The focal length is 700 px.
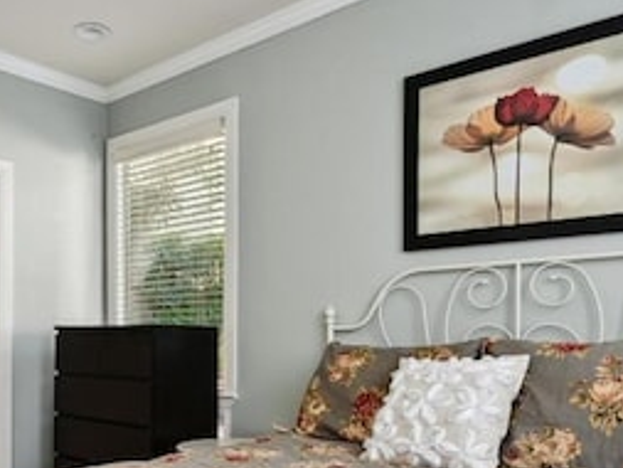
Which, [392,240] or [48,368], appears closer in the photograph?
[392,240]

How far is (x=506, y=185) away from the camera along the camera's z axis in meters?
2.67

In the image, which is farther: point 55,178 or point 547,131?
point 55,178

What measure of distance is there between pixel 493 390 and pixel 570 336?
0.58 metres

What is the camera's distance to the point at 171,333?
297 centimetres

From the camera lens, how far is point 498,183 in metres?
2.68

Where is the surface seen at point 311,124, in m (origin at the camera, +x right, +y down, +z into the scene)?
(-0.03, -0.45, 3.19)

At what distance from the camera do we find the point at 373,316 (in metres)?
2.88

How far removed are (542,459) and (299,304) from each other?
1364mm

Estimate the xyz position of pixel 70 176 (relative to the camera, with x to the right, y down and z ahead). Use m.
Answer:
(-1.35, -0.33, 3.84)

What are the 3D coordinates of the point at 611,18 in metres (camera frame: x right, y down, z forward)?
(0.90, -0.64, 2.56)

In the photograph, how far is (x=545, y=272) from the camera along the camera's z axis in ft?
8.43

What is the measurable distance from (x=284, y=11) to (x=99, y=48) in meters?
0.94

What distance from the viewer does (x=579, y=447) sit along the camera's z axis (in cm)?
192

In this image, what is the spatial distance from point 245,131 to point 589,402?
1995mm

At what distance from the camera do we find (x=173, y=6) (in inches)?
125

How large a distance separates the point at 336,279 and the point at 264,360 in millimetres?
507

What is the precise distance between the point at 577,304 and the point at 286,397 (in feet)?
3.99

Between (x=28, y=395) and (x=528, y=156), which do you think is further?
(x=28, y=395)

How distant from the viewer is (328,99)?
3158 mm

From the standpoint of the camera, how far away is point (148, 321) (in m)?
3.74
